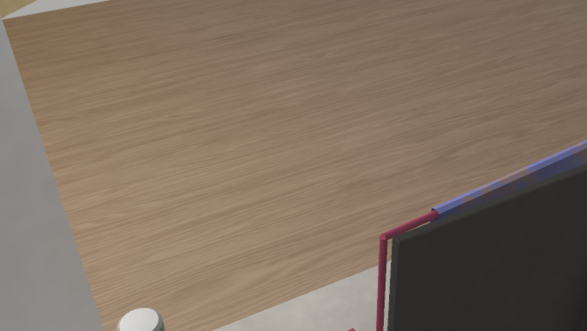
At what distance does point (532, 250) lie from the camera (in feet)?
1.714

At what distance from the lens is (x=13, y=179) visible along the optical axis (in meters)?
0.373

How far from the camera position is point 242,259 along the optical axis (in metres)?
2.423

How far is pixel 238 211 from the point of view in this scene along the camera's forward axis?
8.760ft

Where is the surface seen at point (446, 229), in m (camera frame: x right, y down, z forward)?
(0.112, 0.047, 0.455)

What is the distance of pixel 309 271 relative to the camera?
7.702ft

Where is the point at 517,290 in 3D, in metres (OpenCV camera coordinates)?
(0.197, 0.110, 0.544)

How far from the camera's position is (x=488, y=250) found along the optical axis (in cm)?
49.3

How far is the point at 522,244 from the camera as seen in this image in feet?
1.675

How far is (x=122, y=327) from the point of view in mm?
742

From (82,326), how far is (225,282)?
186.8 centimetres

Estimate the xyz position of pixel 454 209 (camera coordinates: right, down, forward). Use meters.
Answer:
(0.185, 0.051, 0.718)

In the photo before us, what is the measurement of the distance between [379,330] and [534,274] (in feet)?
0.875

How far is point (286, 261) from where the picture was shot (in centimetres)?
240.2
